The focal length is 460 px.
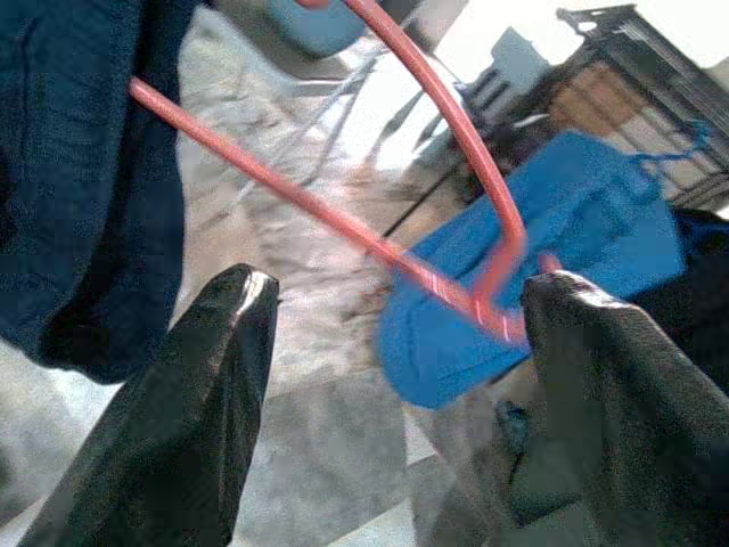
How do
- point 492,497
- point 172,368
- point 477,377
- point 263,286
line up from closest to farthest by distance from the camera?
point 172,368 < point 263,286 < point 477,377 < point 492,497

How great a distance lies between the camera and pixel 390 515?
935 mm

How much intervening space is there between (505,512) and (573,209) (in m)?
0.72

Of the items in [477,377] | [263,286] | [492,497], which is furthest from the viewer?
[492,497]

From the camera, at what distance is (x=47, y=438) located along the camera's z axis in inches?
28.94

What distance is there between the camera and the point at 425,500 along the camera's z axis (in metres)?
0.99

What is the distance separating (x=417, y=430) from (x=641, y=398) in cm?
109.6

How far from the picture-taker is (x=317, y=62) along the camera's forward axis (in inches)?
43.61

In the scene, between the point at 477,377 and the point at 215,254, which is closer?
the point at 477,377

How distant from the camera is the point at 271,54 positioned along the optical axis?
3.290ft

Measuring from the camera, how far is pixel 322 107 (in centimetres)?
113.0

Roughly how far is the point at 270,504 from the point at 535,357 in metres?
0.87

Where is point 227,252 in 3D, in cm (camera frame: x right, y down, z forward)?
(-33.0, -4.6, 111.9)

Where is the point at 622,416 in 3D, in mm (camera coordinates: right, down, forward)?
(37, 21, 66)

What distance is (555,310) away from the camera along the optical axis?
8.6cm

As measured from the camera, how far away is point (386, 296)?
1.33 m

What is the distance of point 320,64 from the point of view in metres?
1.12

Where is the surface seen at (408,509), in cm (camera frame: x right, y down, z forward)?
(9.4, 49.6, 96.0)

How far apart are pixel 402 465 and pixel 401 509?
3.60 inches

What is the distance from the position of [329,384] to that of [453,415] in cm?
35.3

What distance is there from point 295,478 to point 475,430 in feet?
1.69

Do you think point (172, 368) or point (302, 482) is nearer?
point (172, 368)

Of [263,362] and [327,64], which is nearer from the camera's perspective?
[263,362]
